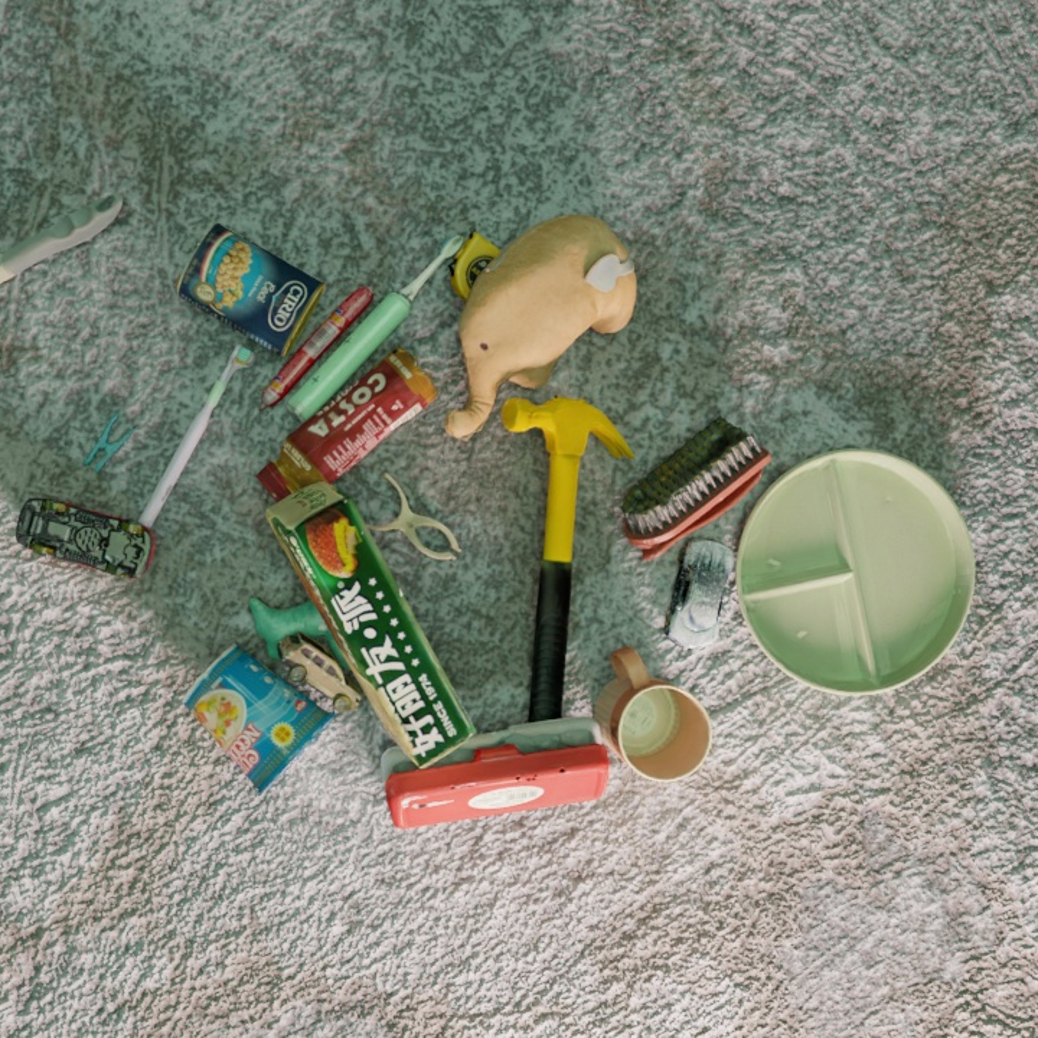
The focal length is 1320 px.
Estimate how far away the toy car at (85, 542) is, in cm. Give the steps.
Edge pixels: (18, 518), (152, 556)
Physical span ≈ 12.3 cm
Span in pixels = √((152 - 18)² + (556 - 518)²) = 139 px
Distance from the camera = focal length · physical span / span in pixels = 1320 · 12.3 / 139 = 116.8 cm
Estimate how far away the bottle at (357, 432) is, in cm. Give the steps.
Edge pixels: (268, 493), (421, 370)
Physical span ≈ 17.5 cm
Span in pixels = √((421 - 268)² + (493 - 370)²) = 196 px
Distance from the camera = focal length · physical span / span in pixels = 1320 · 17.5 / 196 = 117.9 cm
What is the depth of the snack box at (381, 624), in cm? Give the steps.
Edge pixels: (298, 490), (445, 757)
Physical span ≈ 26.0 cm
Span in pixels = √((445 - 298)² + (757 - 490)²) = 305 px
Distance from the camera = focal length · physical span / span in pixels = 1320 · 26.0 / 305 = 112.5 cm
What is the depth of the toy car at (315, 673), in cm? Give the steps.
Edge pixels: (279, 642), (359, 705)
Physical span ≈ 9.0 cm
Span in pixels = √((359 - 279)² + (705 - 642)²) = 102 px
Distance from the camera = focal length · physical span / span in pixels = 1320 · 9.0 / 102 = 116.5 cm
